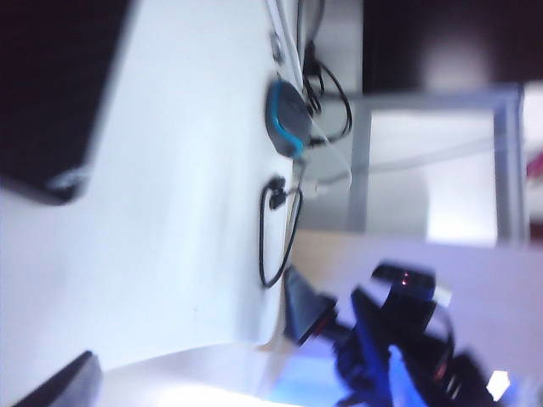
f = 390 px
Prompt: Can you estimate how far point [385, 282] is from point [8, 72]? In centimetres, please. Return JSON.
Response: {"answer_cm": 31.6}

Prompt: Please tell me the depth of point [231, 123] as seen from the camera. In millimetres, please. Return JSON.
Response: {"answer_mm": 294}

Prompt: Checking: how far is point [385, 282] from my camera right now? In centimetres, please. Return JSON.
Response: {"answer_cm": 34.9}

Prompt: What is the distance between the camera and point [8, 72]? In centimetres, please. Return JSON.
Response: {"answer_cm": 11.2}

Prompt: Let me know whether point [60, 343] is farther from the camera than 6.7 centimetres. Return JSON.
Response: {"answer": true}

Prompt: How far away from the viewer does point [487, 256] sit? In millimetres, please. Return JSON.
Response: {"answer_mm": 552}

